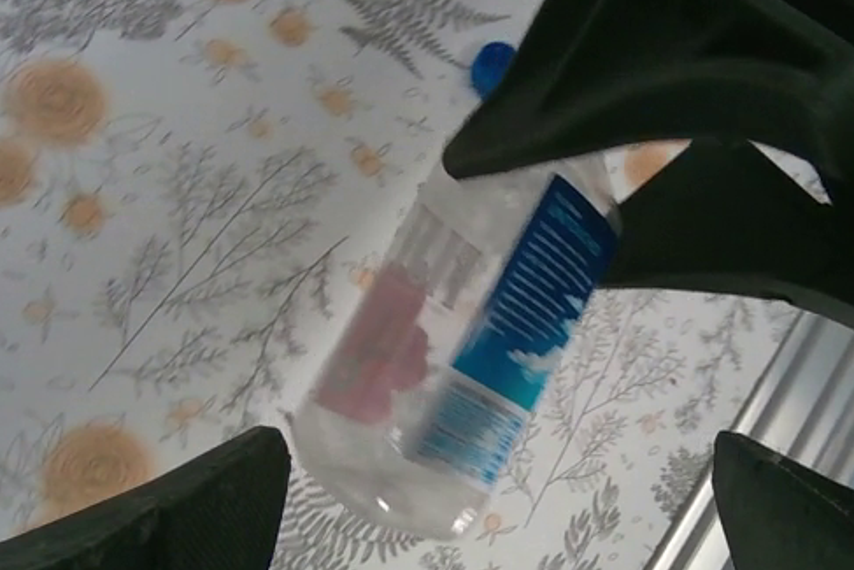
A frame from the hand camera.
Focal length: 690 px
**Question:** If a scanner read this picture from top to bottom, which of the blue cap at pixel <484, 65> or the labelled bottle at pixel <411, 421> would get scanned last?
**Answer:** The labelled bottle.

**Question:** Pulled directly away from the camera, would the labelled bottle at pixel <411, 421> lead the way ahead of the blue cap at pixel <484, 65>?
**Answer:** No.

